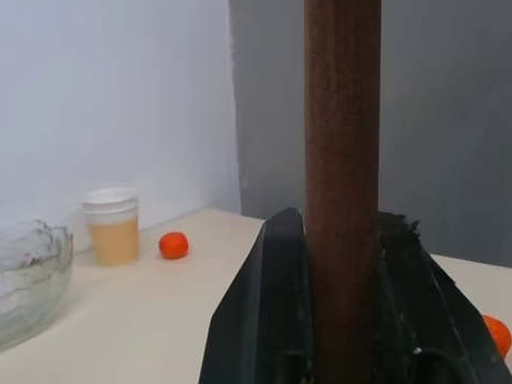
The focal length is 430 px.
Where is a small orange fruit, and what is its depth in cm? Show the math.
Pixel: (174, 246)
Opposite edges: (160, 250), (187, 241)
Apparent size = sqrt((187 - 160)^2 + (250 - 241)^2) = 28 px
Physical size: about 4.1 cm
Distance from the camera = focal length * physical size / apparent size = 430 * 4.1 / 28 = 63.0 cm
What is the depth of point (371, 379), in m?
0.07
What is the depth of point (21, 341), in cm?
42.9
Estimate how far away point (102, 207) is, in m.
0.61
